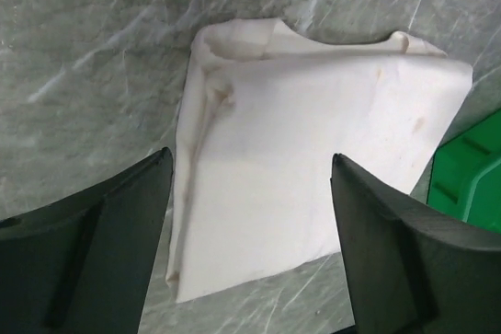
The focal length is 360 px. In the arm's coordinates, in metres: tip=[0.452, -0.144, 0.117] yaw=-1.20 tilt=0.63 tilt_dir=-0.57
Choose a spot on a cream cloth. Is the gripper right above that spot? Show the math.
Cream cloth: pixel (278, 100)
Going straight down, the gripper lands at: (173, 74)
Gap right in the image ≈ 0.050 m
Gap up in the image ≈ -0.011 m
Image right, in the arm's axes = (cos(yaw), sin(yaw)) = (cos(-1.20), sin(-1.20)) = (0.362, -0.932)
Image up, in the arm's axes = (-sin(yaw), cos(yaw)) = (0.932, 0.362)
Move = gap right × image right + gap up × image up = 0.050 × (0.362, -0.932) + (-0.011) × (0.932, 0.362) = (0.008, -0.051) m
Target = tip + move = (0.452, -0.144) + (0.008, -0.051) = (0.460, -0.195) m
Length of the move = √(0.008² + (-0.051)²) = 0.052 m
Lined up (within 0.02 m)? 0.052 ≥ 0.02, so no
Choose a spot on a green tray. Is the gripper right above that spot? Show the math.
Green tray: pixel (485, 160)
Going straight down, the gripper lands at: (173, 74)
Gap right in the image ≈ 0.320 m
Gap up in the image ≈ -0.148 m
Image right, in the arm's axes = (cos(yaw), sin(yaw)) = (cos(-1.20), sin(-1.20)) = (0.362, -0.932)
Image up, in the arm's axes = (-sin(yaw), cos(yaw)) = (0.932, 0.362)
Move = gap right × image right + gap up × image up = 0.320 × (0.362, -0.932) + (-0.148) × (0.932, 0.362) = (-0.022, -0.352) m
Target = tip + move = (0.452, -0.144) + (-0.022, -0.352) = (0.430, -0.496) m
Length of the move = √((-0.022)² + (-0.352)²) = 0.353 m
Lined up (within 0.02 m)? 0.353 ≥ 0.02, so no
